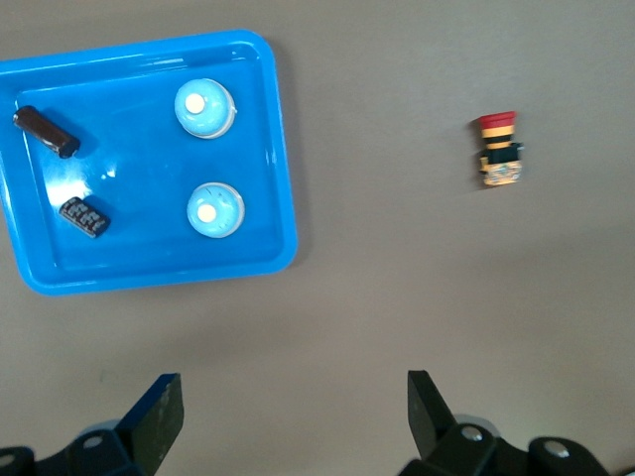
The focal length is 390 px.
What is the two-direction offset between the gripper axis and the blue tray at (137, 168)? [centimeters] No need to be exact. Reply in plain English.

In the end effector's frame, pointing the fingers straight at the blue tray at (137, 168) calls for a shift of 20 cm to the left and 11 cm up.

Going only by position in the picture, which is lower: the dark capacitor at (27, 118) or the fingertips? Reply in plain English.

The fingertips are lower in the picture.

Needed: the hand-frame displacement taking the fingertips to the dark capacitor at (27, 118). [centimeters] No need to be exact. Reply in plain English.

The move is 31 cm to the left, 16 cm up and 28 cm forward.

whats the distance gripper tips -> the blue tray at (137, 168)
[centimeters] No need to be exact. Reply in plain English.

About 38 cm from the blue tray.

